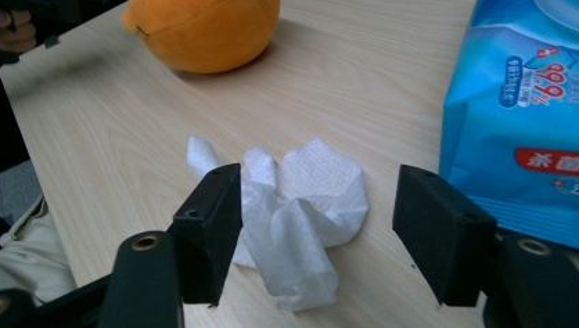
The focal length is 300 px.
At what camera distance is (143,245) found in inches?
2.52

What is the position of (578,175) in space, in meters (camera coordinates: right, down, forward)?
(0.105, 0.004, 0.109)

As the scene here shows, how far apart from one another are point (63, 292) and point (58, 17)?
0.279 m

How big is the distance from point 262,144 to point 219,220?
148 mm

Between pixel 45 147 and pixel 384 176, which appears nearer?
pixel 384 176

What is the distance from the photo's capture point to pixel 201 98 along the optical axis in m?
0.278

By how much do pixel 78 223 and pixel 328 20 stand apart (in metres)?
0.295

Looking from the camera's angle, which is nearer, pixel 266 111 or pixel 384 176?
pixel 384 176

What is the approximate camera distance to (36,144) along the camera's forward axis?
0.960ft

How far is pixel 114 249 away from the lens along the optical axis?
0.621ft

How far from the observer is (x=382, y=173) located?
181 millimetres

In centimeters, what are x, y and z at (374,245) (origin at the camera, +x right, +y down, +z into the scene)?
(4.4, 4.2, 15.4)

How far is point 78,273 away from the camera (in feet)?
0.603

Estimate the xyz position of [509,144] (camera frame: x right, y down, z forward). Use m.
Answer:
(0.085, -0.008, 0.115)

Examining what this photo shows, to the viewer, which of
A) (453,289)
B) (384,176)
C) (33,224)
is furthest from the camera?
(33,224)

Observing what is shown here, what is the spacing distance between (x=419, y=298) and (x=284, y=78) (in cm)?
20.2

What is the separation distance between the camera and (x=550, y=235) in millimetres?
119

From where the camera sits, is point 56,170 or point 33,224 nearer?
point 56,170

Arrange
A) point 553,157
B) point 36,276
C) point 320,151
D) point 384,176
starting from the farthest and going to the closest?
1. point 36,276
2. point 320,151
3. point 384,176
4. point 553,157

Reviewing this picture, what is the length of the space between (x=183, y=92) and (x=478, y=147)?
0.842ft

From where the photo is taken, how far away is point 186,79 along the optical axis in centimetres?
30.7

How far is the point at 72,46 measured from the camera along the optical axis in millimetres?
456

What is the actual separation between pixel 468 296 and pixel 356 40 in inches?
10.19
